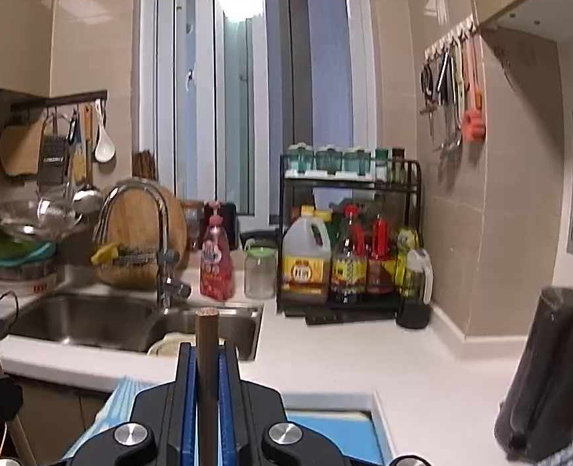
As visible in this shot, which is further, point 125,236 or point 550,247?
point 125,236

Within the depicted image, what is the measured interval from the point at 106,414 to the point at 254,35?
1.182 m

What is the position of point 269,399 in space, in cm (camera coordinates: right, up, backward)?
(-0.3, -4.2, -9.7)

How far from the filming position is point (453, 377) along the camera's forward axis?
0.751 meters

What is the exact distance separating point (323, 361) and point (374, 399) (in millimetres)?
167

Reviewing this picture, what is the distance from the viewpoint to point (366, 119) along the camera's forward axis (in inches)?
49.74

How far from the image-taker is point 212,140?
1309 mm

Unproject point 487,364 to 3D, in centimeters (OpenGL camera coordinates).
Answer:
(45.9, -27.6, -79.7)

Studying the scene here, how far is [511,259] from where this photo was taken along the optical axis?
0.777 metres

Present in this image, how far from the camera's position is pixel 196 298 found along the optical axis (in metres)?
1.170

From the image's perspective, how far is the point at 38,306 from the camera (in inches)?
41.19

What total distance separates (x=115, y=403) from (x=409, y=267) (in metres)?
0.743

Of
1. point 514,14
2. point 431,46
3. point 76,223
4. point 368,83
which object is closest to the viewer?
point 514,14

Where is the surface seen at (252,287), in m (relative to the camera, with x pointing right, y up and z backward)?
(-0.099, -0.160, -1.193)

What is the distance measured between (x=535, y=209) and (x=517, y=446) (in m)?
0.484

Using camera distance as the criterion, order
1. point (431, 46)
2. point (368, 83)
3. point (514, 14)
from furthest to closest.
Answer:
1. point (368, 83)
2. point (431, 46)
3. point (514, 14)

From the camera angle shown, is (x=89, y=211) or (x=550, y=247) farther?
(x=89, y=211)

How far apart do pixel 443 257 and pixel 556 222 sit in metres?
0.306

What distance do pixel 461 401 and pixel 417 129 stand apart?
0.788 m

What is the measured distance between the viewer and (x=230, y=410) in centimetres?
9.0

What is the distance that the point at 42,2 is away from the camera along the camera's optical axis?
1028 millimetres

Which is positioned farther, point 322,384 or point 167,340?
point 167,340

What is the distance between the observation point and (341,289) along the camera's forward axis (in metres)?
1.088
